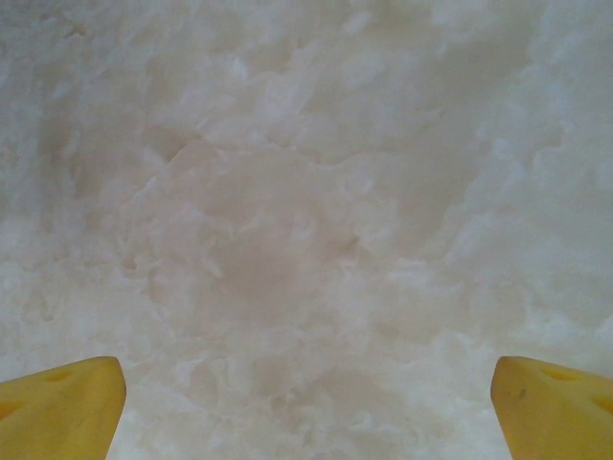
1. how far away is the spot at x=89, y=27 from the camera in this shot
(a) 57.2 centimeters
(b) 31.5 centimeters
(b) 31.5 centimeters
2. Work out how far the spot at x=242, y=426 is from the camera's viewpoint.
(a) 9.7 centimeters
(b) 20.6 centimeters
(b) 20.6 centimeters
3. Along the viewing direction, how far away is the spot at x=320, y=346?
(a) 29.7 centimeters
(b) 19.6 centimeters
(b) 19.6 centimeters
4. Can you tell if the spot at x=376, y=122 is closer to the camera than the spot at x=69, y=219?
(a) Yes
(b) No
(a) Yes
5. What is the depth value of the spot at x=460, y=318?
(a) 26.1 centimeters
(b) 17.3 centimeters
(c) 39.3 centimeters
(b) 17.3 centimeters
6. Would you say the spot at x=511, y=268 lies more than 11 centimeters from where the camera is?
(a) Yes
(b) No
(a) Yes
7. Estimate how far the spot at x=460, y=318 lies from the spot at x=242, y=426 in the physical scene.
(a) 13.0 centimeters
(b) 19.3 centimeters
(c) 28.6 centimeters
(a) 13.0 centimeters
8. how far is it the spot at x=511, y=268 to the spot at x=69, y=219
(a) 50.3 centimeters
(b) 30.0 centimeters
(b) 30.0 centimeters
